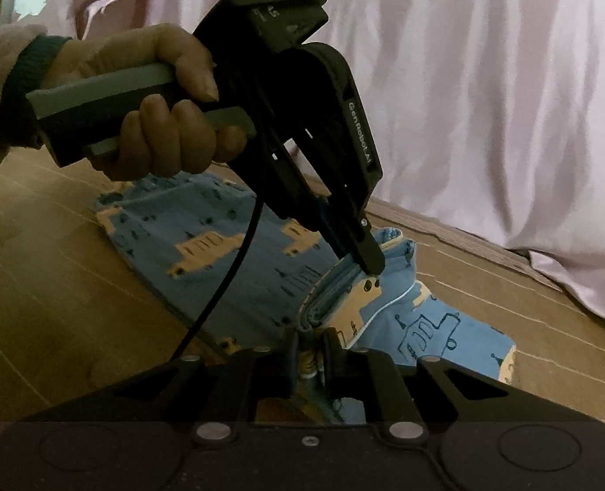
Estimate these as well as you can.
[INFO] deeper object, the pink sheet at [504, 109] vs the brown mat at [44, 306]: the pink sheet
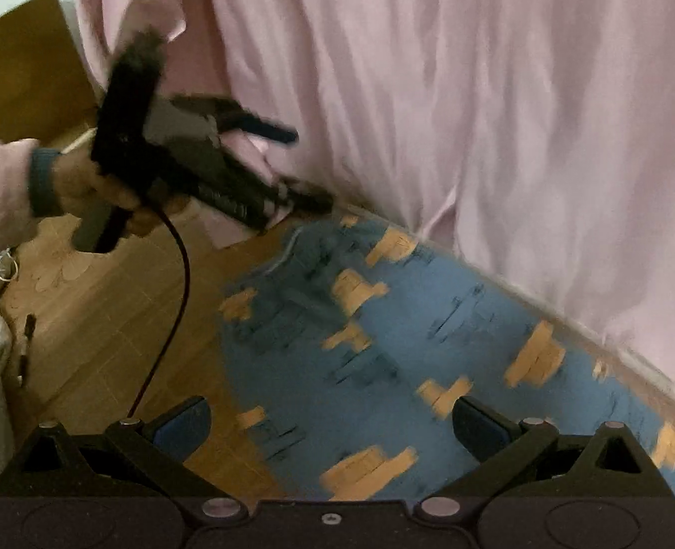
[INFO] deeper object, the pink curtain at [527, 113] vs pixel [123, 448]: the pink curtain at [527, 113]
